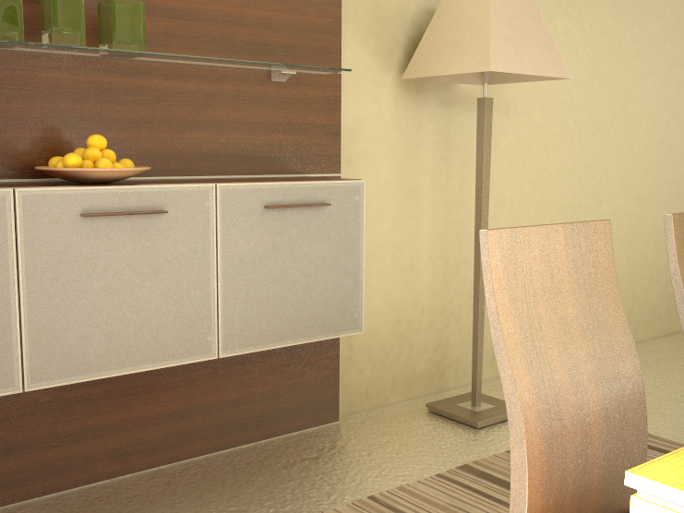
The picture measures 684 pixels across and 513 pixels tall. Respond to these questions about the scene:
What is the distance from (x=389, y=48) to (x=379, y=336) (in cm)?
124

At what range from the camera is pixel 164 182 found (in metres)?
2.62

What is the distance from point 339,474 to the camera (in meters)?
2.90

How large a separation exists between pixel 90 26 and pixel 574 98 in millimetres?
2606

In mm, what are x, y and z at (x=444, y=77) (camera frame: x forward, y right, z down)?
(3583, 449, -782)

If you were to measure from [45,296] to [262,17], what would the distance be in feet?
4.40

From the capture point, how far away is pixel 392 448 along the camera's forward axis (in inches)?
124

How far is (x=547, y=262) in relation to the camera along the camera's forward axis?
1.45 meters

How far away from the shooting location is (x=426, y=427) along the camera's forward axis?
340 centimetres

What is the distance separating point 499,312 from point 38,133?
5.84 ft

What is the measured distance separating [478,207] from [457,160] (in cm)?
41

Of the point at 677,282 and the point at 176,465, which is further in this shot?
the point at 176,465

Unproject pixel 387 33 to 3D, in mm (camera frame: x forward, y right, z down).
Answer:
(3448, 191, -938)

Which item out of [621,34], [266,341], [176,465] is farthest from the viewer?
[621,34]

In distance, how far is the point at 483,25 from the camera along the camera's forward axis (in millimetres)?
3150

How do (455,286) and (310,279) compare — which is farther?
(455,286)

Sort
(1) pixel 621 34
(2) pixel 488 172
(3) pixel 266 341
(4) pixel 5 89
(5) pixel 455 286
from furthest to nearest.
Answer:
1. (1) pixel 621 34
2. (5) pixel 455 286
3. (2) pixel 488 172
4. (3) pixel 266 341
5. (4) pixel 5 89

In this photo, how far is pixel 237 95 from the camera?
299 cm

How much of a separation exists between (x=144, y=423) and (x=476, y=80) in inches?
81.6

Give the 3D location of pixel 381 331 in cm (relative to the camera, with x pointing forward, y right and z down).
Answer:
(361, 18, 33)

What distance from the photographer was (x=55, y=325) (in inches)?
91.4

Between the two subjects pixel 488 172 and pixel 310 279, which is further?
pixel 488 172

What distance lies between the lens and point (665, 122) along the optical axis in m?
4.83
